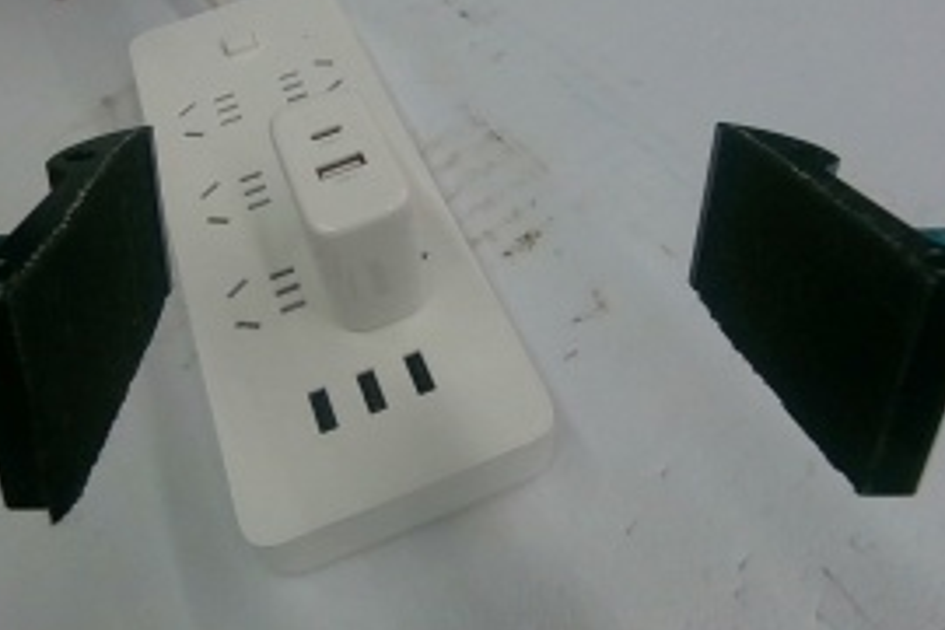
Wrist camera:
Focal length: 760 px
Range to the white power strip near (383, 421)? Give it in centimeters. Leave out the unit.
20.1
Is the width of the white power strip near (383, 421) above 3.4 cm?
Yes
